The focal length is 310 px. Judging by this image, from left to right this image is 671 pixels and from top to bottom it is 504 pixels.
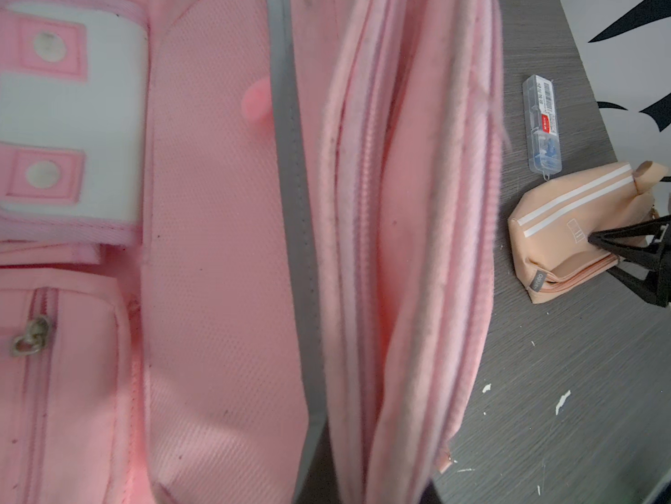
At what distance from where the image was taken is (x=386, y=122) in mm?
70

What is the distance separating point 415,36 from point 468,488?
34.8cm

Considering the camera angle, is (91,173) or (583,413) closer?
(91,173)

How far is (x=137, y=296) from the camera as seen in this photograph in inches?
7.01

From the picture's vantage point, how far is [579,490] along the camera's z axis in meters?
0.316

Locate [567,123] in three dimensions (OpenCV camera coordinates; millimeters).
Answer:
(341, -175, 412)

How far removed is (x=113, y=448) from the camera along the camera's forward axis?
15.7 cm

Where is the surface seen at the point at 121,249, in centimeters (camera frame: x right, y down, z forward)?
(-11.7, -0.2, 18.1)

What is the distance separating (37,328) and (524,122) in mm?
491

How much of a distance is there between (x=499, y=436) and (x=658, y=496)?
27.0 cm

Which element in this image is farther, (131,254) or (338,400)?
(131,254)

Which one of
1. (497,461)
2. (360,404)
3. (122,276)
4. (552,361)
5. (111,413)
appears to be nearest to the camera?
(360,404)

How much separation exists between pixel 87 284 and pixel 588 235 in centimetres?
46.2

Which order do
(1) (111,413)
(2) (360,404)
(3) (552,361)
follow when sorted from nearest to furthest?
(2) (360,404), (1) (111,413), (3) (552,361)

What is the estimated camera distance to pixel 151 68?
188 millimetres

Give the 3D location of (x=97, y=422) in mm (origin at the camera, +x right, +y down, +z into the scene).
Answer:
(-111, 75, 157)

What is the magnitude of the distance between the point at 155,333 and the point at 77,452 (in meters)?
0.056

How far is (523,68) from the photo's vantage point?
1.314 ft

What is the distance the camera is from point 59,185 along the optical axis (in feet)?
0.564

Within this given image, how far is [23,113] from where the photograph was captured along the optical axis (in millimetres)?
170

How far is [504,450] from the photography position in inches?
11.69

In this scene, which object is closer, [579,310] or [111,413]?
[111,413]

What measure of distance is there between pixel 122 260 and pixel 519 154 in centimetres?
41.8
